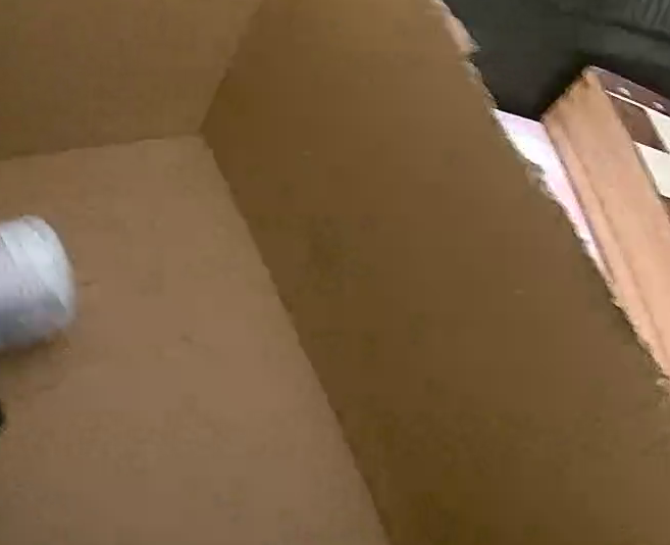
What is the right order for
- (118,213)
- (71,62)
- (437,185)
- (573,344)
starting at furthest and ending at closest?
(118,213)
(71,62)
(437,185)
(573,344)

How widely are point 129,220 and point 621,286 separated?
226mm

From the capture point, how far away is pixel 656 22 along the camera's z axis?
17.11 inches

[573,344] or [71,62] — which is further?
[71,62]

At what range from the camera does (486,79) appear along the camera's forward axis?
386mm

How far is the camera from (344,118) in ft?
0.70

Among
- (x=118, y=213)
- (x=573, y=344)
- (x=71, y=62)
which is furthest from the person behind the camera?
(x=118, y=213)

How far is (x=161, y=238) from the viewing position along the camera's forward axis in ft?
0.80

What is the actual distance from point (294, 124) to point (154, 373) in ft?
0.28

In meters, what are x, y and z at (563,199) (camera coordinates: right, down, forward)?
(0.114, -0.038, 0.367)

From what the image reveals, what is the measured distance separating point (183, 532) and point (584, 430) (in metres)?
0.11

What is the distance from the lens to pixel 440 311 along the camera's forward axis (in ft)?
0.64

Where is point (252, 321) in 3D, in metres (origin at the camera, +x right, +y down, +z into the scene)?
(-0.026, 0.016, 0.241)

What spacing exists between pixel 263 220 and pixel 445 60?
9.3cm

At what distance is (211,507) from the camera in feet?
0.67

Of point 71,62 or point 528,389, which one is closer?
point 528,389

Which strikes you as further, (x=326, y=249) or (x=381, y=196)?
(x=326, y=249)

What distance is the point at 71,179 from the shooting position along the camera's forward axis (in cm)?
24.0

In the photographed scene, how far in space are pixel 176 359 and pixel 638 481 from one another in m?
0.14

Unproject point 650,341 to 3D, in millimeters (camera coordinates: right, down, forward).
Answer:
(144, 26, 324)

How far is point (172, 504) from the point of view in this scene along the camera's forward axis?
199 millimetres

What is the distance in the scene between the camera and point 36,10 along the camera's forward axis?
0.634 feet

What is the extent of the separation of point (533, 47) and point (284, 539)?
0.29 m
